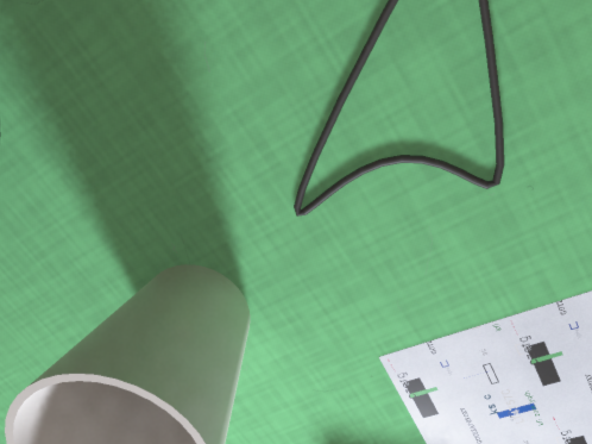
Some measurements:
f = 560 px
Along the camera's viewing axis, the cup located at (123, 430) is 9 inches out.
The range from the camera to pixel (514, 279) is 9 inches.
A string stretched from the cup located at (123, 430) to pixel (243, 212) would measure 4 inches.
From the viewpoint of this photo, pixel (282, 172) is 9 inches away.
